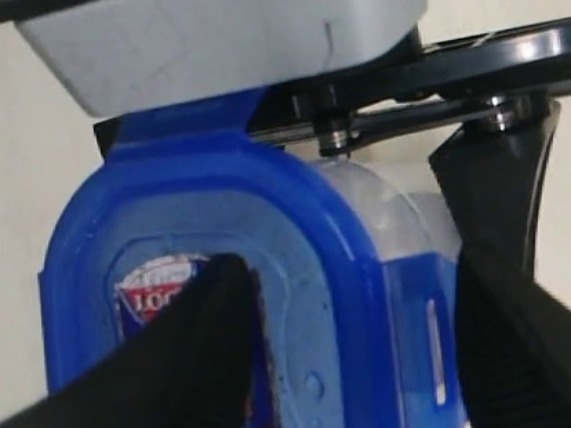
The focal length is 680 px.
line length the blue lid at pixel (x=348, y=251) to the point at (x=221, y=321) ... 2.8 cm
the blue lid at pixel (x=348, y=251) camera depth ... 11.3 cm
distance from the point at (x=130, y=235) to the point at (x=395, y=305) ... 5.1 cm
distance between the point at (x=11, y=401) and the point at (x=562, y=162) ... 23.5 cm
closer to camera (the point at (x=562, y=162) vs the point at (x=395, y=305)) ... The point at (x=395, y=305)
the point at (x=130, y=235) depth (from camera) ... 13.2 cm
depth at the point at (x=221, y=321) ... 9.5 cm
